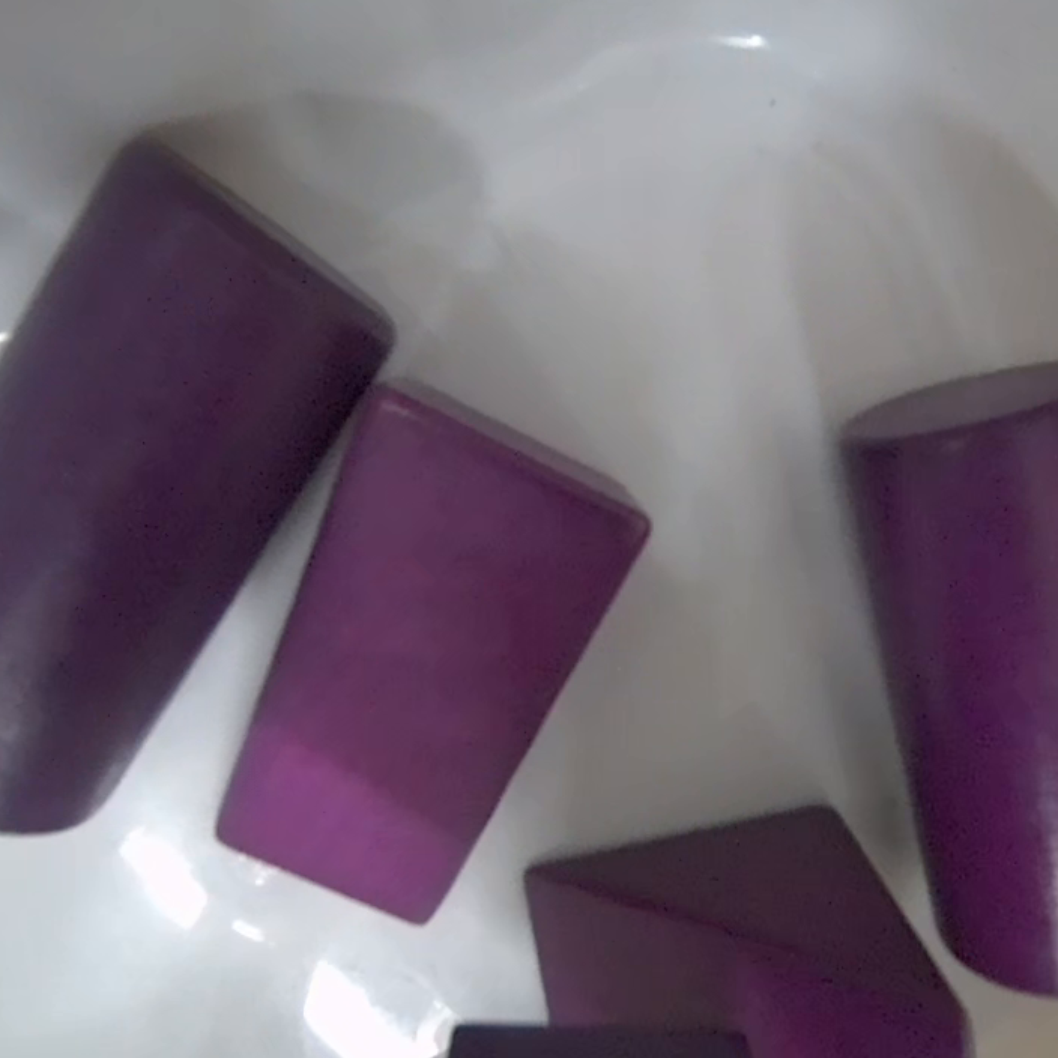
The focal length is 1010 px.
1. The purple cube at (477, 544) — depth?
9.8 cm
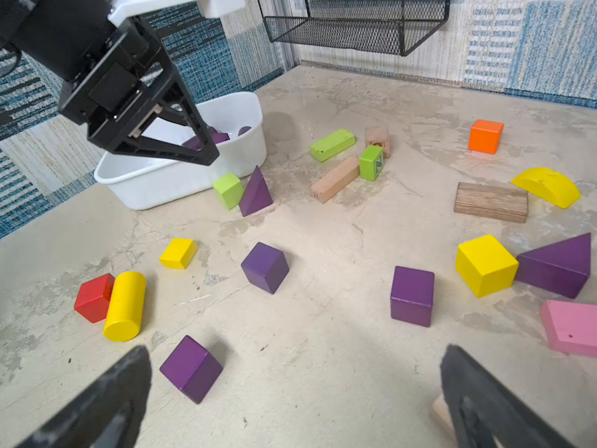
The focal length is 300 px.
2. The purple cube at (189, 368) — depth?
22.1 cm
